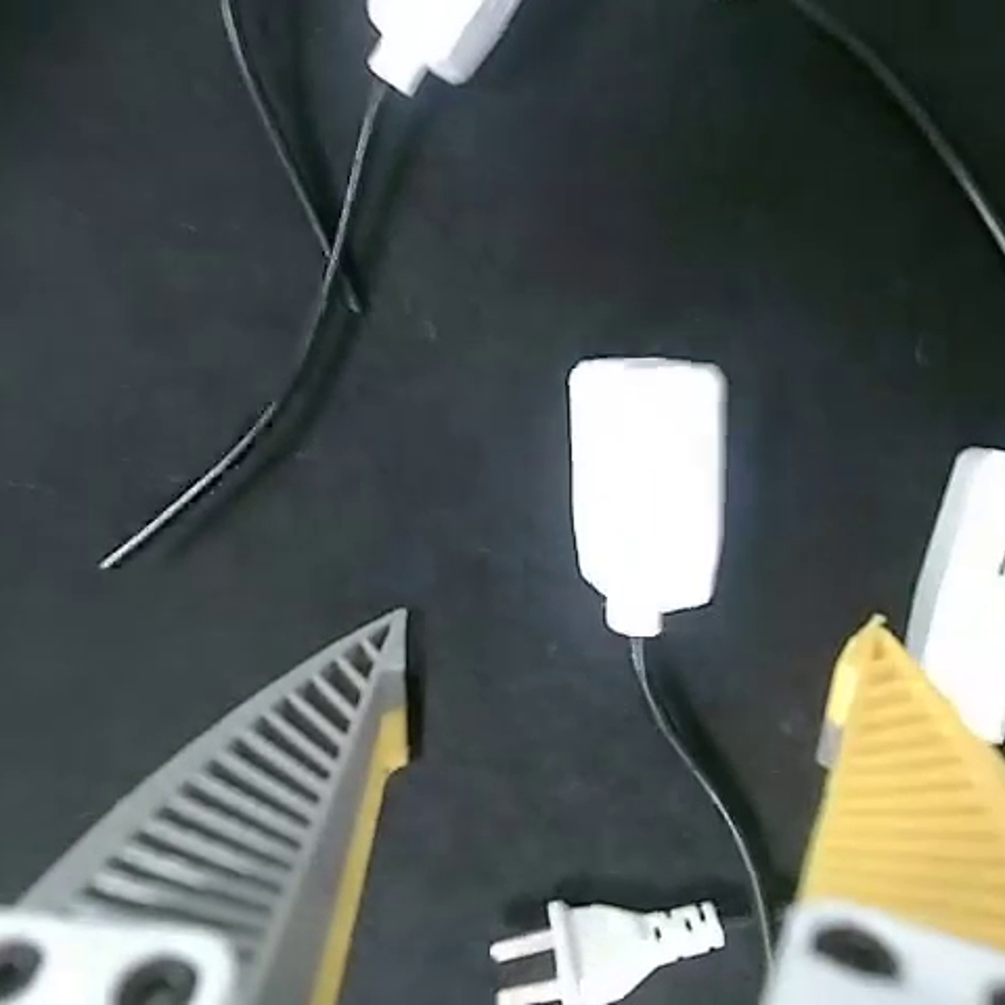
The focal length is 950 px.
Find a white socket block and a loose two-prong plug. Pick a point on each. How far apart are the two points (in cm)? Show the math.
White socket block: pixel (648, 488), depth: about 17.8 cm
Loose two-prong plug: pixel (606, 945), depth: about 22.0 cm
Difference across the image: about 10.5 cm
Depth difference = 22.0 - 17.8 = 4.2 cm
Straight-line distance = sqrt(difference across the image^2 + depth difference^2) = sqrt(10.5^2 + 4.2^2) = 11.3 cm
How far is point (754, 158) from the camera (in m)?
0.196
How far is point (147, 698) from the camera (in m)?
0.238
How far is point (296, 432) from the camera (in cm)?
22.2
